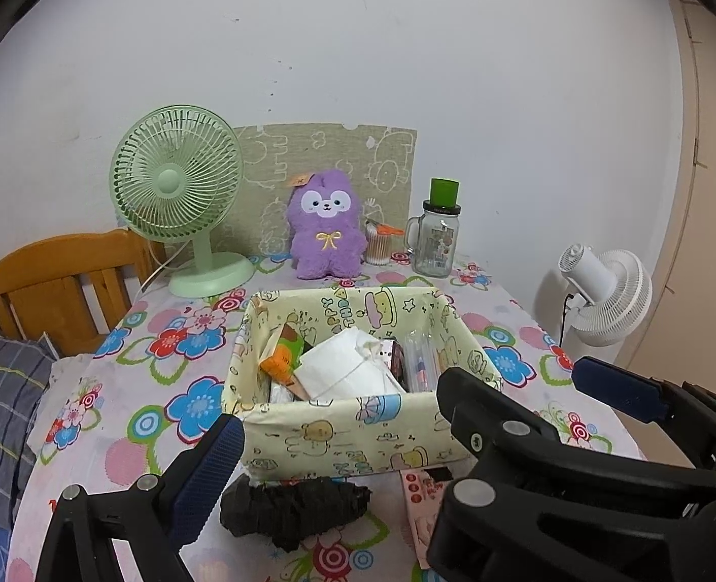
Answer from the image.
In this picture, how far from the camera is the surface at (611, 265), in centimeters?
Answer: 64.0cm
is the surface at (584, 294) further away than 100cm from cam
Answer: No
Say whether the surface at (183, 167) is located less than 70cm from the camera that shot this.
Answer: Yes
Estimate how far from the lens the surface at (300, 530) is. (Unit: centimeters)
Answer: 16.8cm
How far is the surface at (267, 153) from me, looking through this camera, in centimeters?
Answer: 57.9cm
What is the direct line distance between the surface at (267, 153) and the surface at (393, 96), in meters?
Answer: 0.282m
